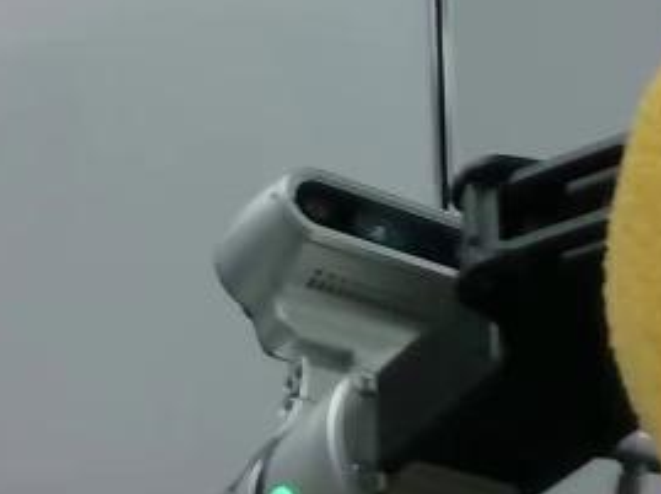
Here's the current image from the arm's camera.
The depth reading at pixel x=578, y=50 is 78.7 cm.
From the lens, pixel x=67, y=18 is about 80.8 cm away.
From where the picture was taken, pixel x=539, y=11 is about 79.3 cm away.
